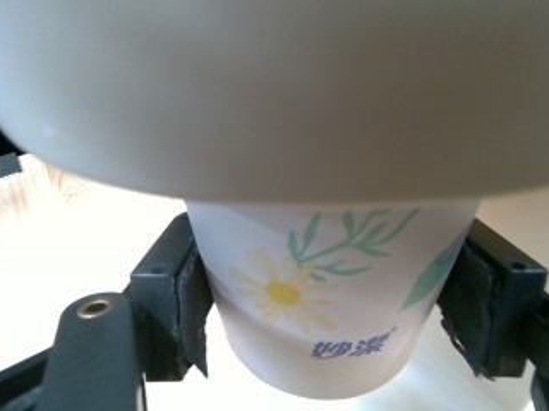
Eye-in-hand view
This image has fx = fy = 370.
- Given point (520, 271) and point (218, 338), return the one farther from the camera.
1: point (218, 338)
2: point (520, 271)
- 1
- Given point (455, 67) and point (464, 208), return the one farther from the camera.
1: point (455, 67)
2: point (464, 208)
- 2
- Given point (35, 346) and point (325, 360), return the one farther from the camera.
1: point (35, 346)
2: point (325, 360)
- 1
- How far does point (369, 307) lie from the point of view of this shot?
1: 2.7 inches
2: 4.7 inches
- 1
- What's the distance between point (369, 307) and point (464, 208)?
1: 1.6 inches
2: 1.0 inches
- 2
